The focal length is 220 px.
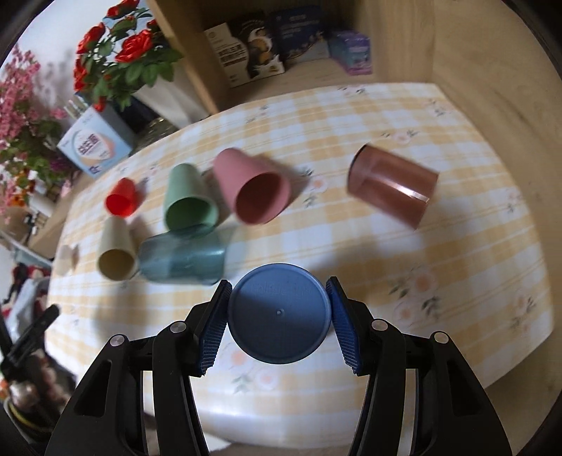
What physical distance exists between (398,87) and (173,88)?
49.6cm

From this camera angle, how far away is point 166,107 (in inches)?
15.97

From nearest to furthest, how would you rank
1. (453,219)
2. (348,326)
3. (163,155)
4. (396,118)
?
(348,326)
(453,219)
(396,118)
(163,155)

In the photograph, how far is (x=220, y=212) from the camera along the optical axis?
298 mm

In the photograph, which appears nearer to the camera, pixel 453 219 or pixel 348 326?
pixel 348 326

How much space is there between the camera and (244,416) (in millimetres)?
171

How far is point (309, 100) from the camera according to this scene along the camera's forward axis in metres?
0.37

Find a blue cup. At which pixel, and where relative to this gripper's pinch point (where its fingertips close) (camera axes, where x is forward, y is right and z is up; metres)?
(279, 317), offset (-0.028, 0.000, -0.005)

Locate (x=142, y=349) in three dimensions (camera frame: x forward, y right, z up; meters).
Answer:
(0.066, -0.054, -0.047)

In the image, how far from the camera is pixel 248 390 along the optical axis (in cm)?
18.5

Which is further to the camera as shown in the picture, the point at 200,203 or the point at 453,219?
the point at 200,203

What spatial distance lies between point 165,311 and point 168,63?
42.2cm

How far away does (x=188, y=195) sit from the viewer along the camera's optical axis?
0.23 metres

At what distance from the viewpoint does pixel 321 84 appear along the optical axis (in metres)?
0.44

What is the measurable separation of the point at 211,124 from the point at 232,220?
275mm

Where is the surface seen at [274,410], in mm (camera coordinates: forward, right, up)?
(168, -3, -181)

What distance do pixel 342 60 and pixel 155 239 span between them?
0.62m

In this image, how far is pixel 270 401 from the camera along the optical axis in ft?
0.57
